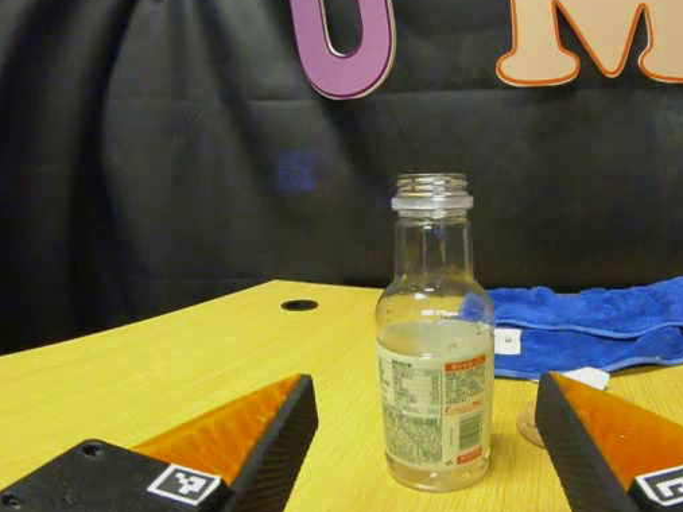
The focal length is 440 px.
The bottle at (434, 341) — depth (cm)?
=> Around 19.5 cm.
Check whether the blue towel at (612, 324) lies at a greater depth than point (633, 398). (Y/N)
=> Y
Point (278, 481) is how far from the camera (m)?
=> Close to 0.111 m.
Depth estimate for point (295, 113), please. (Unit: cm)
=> The camera is 69.0 cm from point (295, 113).
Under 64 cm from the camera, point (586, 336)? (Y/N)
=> Y
